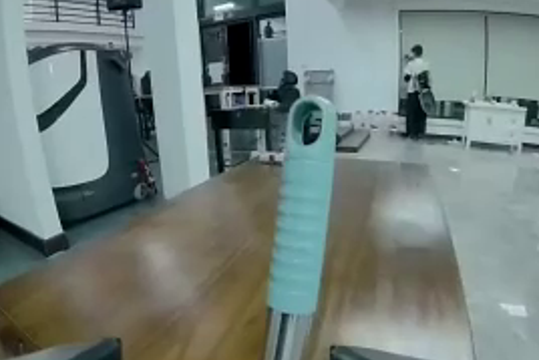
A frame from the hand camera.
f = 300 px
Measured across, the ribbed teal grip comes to 0.8 in.
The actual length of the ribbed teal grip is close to 3.7 in.
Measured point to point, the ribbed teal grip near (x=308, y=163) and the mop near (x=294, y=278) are 1.9 in apart.
